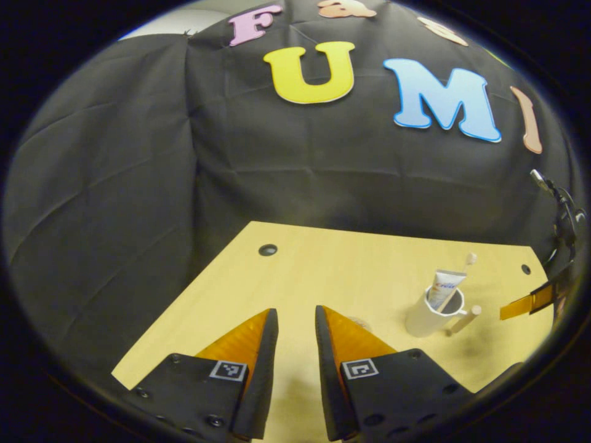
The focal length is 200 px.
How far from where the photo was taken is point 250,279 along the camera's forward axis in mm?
434

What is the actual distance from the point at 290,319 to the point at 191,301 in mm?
238

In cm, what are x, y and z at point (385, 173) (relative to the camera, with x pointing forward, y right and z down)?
(64.1, 33.0, -20.2)

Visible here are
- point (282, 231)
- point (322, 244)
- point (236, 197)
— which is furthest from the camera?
point (236, 197)

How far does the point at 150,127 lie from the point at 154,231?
1.911 ft

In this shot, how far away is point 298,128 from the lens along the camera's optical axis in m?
0.672

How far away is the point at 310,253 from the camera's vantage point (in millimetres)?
514

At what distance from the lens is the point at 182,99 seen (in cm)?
72.2

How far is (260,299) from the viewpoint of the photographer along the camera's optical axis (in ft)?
1.215

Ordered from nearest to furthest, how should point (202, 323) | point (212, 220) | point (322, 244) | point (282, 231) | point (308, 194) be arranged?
point (202, 323) < point (322, 244) < point (282, 231) < point (308, 194) < point (212, 220)

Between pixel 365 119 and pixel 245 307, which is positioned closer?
pixel 245 307

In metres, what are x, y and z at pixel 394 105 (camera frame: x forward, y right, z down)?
(0.500, 0.344, -0.461)

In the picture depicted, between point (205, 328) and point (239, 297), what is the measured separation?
4.39 inches

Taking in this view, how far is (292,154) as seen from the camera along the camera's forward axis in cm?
73.4

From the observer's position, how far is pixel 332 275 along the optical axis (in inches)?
16.75

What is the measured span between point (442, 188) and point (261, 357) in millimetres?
777

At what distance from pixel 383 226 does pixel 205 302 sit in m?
0.699

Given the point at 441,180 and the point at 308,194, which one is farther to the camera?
the point at 308,194

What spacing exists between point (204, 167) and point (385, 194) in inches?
34.63

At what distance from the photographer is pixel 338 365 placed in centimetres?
6.6

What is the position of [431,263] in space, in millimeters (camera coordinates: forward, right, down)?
(421, 367, 126)

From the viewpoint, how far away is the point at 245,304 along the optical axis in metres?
0.360

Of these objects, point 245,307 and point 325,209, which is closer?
point 245,307
